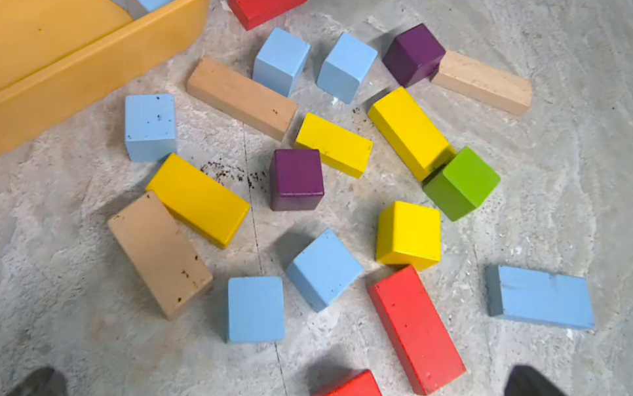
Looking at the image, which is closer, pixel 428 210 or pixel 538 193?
pixel 428 210

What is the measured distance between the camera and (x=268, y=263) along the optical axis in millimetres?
280

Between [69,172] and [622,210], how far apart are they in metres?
0.391

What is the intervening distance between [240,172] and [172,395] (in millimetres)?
125

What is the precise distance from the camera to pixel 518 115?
1.177 feet

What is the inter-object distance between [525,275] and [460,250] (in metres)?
0.039

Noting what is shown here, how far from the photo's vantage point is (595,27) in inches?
16.22

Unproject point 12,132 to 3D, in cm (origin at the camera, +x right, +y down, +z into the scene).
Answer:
(-17.5, -3.5, 23.9)

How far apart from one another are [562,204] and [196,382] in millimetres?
275

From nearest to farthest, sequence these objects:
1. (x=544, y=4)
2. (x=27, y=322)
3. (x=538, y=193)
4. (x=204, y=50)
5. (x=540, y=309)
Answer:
(x=27, y=322) < (x=540, y=309) < (x=204, y=50) < (x=538, y=193) < (x=544, y=4)

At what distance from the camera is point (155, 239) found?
0.239m

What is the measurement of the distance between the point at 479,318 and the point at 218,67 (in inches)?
9.04

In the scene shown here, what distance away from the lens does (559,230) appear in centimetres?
33.4

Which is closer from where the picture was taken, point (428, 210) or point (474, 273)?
point (428, 210)

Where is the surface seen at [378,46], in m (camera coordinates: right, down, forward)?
(0.049, -0.116, 0.351)

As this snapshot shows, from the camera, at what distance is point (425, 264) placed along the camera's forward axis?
0.284 metres

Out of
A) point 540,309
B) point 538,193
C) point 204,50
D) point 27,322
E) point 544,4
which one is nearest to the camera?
point 27,322

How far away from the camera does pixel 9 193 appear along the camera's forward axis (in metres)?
0.257

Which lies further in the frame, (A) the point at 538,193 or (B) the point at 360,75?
(A) the point at 538,193

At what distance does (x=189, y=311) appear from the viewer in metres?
0.261

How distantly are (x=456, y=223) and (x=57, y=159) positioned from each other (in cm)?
26.7

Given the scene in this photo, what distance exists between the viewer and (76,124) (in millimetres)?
278

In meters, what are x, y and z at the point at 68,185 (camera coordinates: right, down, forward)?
(-0.155, -0.008, 0.266)
